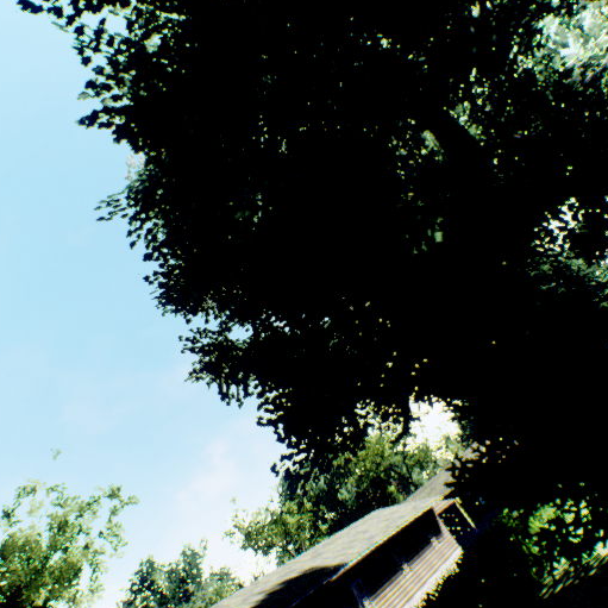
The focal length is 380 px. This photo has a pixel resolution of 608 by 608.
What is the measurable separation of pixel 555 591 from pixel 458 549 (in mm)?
19615

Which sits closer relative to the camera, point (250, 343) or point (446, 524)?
point (250, 343)

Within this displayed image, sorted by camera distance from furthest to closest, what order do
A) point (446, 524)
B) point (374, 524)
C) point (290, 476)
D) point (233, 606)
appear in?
point (446, 524) > point (374, 524) > point (233, 606) > point (290, 476)

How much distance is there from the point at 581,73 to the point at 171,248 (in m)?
20.8

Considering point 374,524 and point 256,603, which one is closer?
point 256,603

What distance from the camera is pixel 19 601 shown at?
72.5ft

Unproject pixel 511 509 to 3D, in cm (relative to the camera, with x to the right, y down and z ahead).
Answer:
(615, 611, 1154)

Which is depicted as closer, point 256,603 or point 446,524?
point 256,603

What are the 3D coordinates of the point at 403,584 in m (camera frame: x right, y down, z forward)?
(6.23, 17.54, 24.44)

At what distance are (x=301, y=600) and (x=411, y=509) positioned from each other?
44.6ft

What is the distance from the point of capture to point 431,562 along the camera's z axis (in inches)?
1079

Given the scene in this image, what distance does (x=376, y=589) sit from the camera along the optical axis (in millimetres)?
22929

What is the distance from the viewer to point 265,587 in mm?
22064

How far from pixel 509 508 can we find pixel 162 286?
1631 centimetres

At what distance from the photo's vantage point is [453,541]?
101 feet

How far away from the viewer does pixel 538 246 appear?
19.9 metres

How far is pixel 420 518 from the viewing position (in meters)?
30.4

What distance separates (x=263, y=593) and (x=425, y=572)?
11.9 metres

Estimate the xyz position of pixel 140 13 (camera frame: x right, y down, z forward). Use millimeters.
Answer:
(-4543, -8075, 10324)

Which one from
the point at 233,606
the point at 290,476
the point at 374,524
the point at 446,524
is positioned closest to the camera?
the point at 290,476

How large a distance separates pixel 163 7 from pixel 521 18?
11.1 m

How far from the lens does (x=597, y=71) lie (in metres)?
16.4

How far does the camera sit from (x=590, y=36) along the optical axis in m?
17.1
